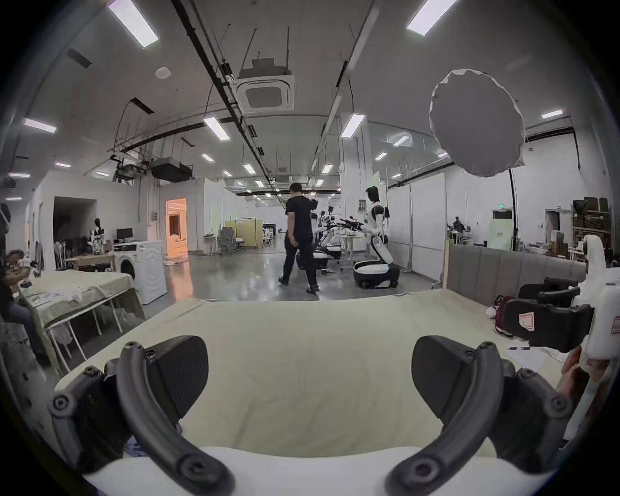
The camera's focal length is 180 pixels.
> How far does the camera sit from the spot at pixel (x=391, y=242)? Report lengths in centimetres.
413.0 centimetres.
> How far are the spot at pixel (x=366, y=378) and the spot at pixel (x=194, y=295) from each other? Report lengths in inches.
110.2 inches.
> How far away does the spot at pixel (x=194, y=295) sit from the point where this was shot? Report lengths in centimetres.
242.9 centimetres.
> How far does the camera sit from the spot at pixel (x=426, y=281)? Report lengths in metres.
2.747 metres.
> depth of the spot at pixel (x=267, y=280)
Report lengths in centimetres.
341.0 centimetres.
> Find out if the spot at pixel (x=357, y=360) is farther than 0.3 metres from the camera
Yes.
